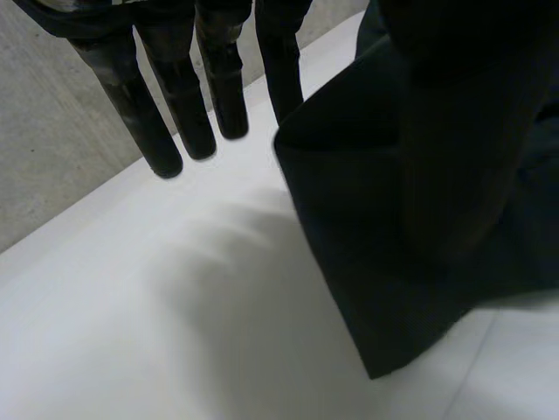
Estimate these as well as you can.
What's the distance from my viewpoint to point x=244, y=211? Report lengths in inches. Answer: 13.9 inches
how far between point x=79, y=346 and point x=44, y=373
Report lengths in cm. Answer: 3.0 centimeters
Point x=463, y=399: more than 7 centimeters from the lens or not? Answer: yep
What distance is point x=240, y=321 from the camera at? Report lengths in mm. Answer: 253 millimeters
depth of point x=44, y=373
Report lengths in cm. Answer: 27.1 centimeters
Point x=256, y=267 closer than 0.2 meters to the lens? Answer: nope
